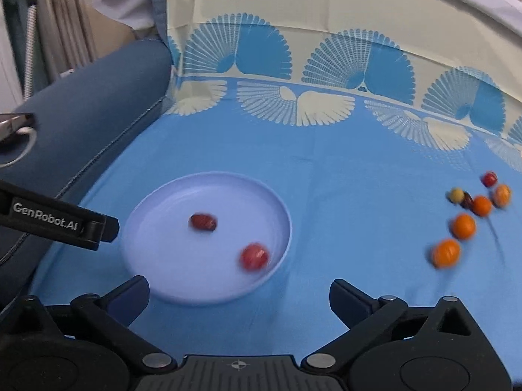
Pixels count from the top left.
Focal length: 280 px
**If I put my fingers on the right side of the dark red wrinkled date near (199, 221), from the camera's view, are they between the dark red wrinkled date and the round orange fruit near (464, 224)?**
yes

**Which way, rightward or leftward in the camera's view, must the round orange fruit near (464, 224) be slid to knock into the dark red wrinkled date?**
leftward

